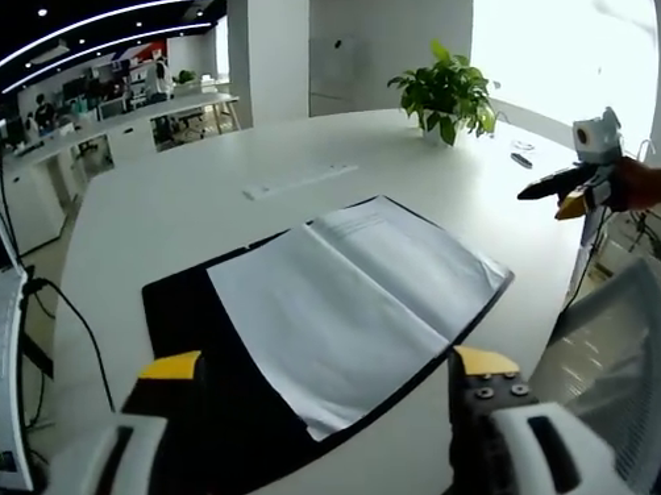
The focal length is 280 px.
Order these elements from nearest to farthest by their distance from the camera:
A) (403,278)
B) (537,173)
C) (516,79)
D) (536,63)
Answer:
(403,278)
(537,173)
(536,63)
(516,79)

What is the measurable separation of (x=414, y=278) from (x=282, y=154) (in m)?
0.57

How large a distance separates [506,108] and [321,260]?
2.38 m

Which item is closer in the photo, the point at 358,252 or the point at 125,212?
the point at 358,252

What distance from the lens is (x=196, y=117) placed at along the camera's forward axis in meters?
3.60

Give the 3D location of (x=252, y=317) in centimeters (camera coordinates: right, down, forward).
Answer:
(-9.5, 8.7, 32.2)

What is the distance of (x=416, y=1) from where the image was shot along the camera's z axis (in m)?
1.84

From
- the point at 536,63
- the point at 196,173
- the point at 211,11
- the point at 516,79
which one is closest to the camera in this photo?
the point at 196,173

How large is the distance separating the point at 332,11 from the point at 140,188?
3483 mm

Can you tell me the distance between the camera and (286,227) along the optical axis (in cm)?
47.8

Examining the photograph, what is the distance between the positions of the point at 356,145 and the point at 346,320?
2.207 feet

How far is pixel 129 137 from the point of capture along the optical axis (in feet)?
5.41

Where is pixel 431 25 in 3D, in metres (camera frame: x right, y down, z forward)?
(0.991, -2.109, 1.904)

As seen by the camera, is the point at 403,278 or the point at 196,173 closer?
the point at 403,278

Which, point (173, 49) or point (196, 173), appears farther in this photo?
point (173, 49)

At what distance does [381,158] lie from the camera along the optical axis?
2.484 ft

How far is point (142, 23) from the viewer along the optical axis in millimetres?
3684

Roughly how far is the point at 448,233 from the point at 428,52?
2.58 metres

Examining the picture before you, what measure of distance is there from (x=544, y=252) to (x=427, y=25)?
267.9 centimetres

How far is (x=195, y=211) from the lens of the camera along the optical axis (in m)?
0.52

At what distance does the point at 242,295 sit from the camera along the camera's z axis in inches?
13.79

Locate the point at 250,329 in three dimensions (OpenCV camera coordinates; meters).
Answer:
(-0.093, 0.098, 0.308)

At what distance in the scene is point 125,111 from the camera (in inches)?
110.99
